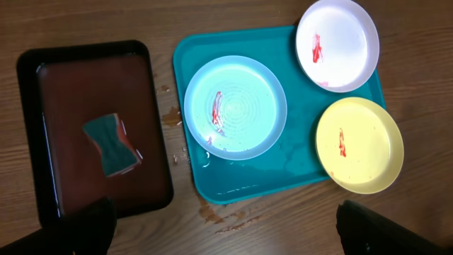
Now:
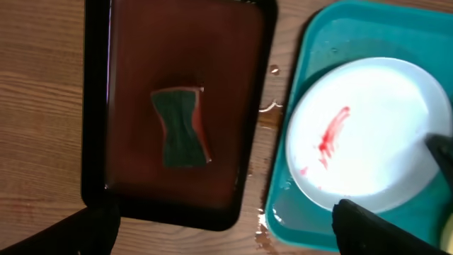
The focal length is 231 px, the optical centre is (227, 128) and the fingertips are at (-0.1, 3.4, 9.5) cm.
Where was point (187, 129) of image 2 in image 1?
[115, 142]
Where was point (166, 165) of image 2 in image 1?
[108, 174]
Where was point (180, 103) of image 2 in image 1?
[104, 124]
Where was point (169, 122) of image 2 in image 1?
[101, 142]
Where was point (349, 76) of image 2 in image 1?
[210, 74]
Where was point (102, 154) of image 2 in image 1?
[52, 189]
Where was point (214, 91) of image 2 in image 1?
[128, 113]
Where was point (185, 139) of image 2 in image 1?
[116, 149]
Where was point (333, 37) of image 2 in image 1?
[191, 58]
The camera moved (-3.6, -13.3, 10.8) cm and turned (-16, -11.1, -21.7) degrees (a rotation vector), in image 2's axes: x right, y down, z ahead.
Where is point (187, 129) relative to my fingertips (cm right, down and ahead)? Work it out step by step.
In image 1: (115, 142)
Lens distortion: small
Corrected for the turn = (115, 142) rotated by (16, 11.1, 21.7) degrees = (176, 46)
Parallax in y = 46 - 129 = -83 px
Pixels from centre = 46 - 128 = -82 px
Depth = (focal length * move down - pixels from centre * move ahead) / parallax = (231 * (-13.3) - (-82) * 10.8) / (-83) = (-3072.3 - (-885.6)) / (-83) = -2186.7 / (-83) = 26.3 cm
Right of the camera = (x - centre x) * depth / focal length = (187 - 227) * 26.3 / 231 = -4.6 cm
Down from the camera = (y - centre y) * depth / focal length = (129 - 128) * 26.3 / 231 = 0.1 cm
Offset = (right, down, depth) - fingertips = (-4.6, 0.1, 26.3) - (-0.1, 3.4, 9.5) = (-4.5, -3.3, 16.8) cm
Between the fingers? no
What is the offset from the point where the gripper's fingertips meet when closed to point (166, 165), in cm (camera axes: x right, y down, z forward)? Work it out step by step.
In image 1: (108, 174)
Lens distortion: small
Corrected for the turn = (108, 174) rotated by (16, 11.1, 21.7) degrees = (163, 73)
Parallax in y = 73 - 165 = -92 px
Pixels from centre = 73 - 128 = -55 px
Depth = (focal length * move down - pixels from centre * move ahead) / parallax = (231 * (-13.3) - (-55) * 10.8) / (-92) = (-3072.3 - (-594)) / (-92) = -2478.3 / (-92) = 26.9 cm
Right of the camera = (x - centre x) * depth / focal length = (166 - 227) * 26.9 / 231 = -7.1 cm
Down from the camera = (y - centre y) * depth / focal length = (165 - 128) * 26.9 / 231 = 4.3 cm
Offset = (right, down, depth) - fingertips = (-7.1, 4.3, 26.9) - (-0.1, 3.4, 9.5) = (-7.0, 0.9, 17.4) cm
Between the fingers? no
